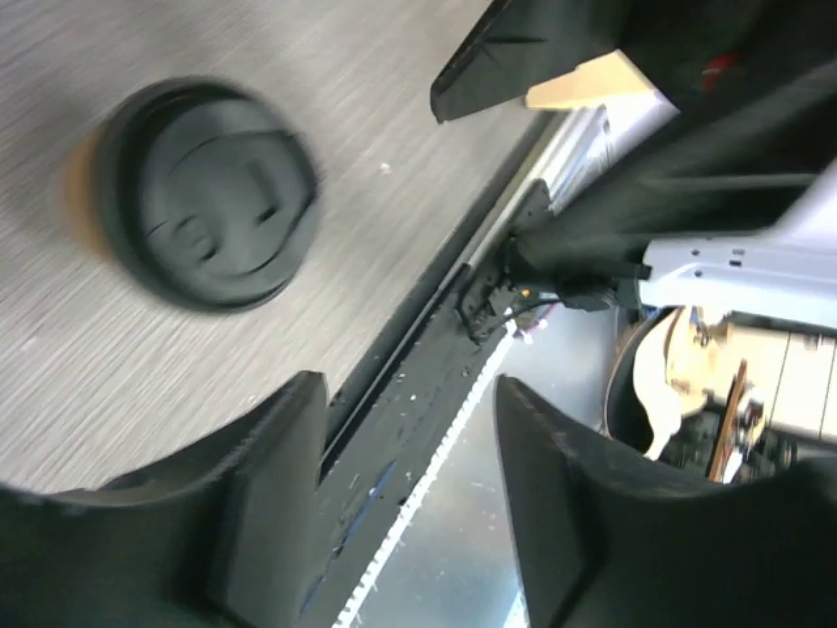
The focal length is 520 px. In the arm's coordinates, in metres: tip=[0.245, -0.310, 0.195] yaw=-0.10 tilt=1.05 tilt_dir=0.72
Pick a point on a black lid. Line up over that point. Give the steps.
Black lid: pixel (207, 179)
Spot straight below the gripper: (137, 309)
Error right in the image ≈ -0.015 m (as if seen from straight overhead; perspective puts the point's pixel right of the landing spot)
Error up in the image ≈ 0.059 m
Image right, in the arm's axes = (cos(yaw), sin(yaw)) = (cos(-0.10), sin(-0.10)) = (0.995, -0.100)
Image up, in the arm's axes = (-sin(yaw), cos(yaw)) = (0.100, 0.995)
Move = error right · image right + error up · image up = -0.015 · (0.995, -0.100) + 0.059 · (0.100, 0.995) = (-0.009, 0.060) m
Goal = tip + move = (0.245, -0.310) + (-0.009, 0.060) = (0.236, -0.250) m
Distance to move = √((-0.009)² + 0.060²) = 0.061 m
Lined up to begin with (within 0.02 m)? 0.061 ≥ 0.02, so no
